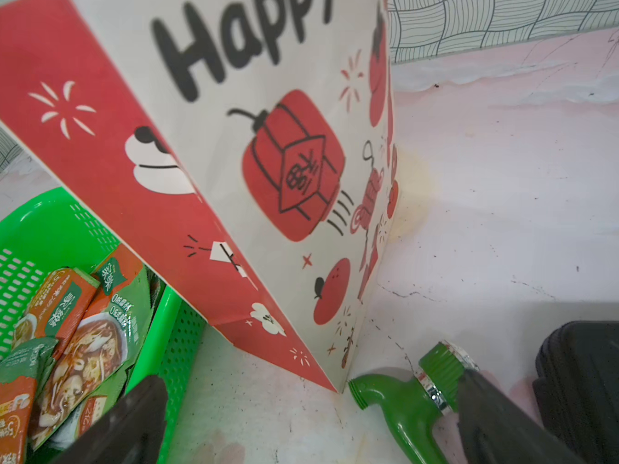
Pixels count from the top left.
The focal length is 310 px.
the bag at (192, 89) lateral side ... left
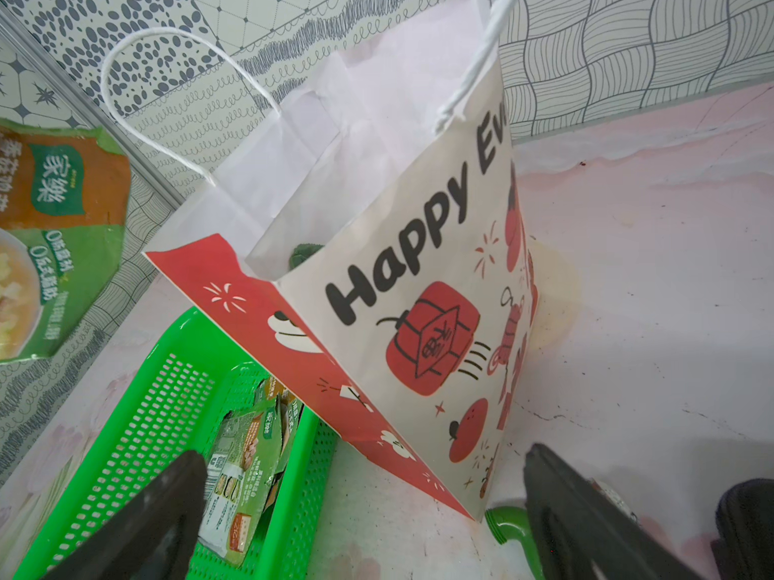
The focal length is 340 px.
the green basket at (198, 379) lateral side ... left
